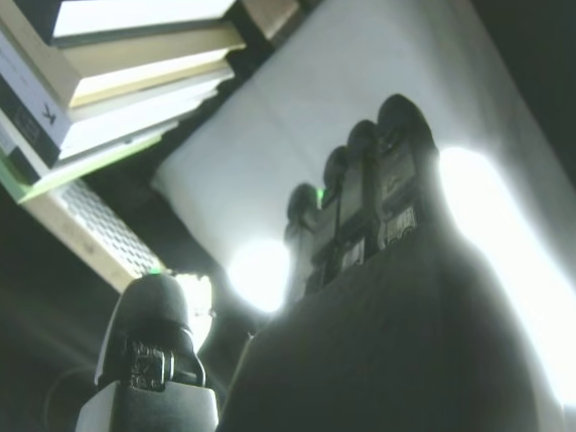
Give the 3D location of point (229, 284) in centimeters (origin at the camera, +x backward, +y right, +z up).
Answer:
(-64.7, -11.4, -13.3)

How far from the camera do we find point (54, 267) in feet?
2.010

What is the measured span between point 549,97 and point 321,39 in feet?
0.941

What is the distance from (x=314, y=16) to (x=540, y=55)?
0.850ft

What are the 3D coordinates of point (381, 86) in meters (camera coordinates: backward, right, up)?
(-0.330, 0.092, 0.129)

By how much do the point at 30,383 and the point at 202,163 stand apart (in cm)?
51.7

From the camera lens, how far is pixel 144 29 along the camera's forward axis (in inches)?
8.74

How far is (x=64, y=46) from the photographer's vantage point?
18.4cm

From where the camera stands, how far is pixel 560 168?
42.9cm

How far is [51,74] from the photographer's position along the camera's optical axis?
0.636ft

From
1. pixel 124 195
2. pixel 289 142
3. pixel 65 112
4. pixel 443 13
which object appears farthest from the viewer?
pixel 124 195

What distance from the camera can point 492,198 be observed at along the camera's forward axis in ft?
1.131

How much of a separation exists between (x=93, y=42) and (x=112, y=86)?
0.092 feet

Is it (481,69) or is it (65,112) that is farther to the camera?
(481,69)

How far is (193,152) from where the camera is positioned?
513 mm

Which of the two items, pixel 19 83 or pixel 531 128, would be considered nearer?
pixel 19 83

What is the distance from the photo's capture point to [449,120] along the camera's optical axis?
323 mm

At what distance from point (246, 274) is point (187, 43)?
16.63 inches

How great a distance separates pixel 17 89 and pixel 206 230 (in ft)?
1.298

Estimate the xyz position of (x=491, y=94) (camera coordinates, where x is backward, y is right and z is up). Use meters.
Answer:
(-0.336, 0.212, 0.127)

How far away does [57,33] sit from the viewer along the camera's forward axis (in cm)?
17.3

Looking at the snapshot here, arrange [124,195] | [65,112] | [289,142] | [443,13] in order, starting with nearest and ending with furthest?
[65,112] → [443,13] → [289,142] → [124,195]

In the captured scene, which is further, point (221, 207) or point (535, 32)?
point (221, 207)
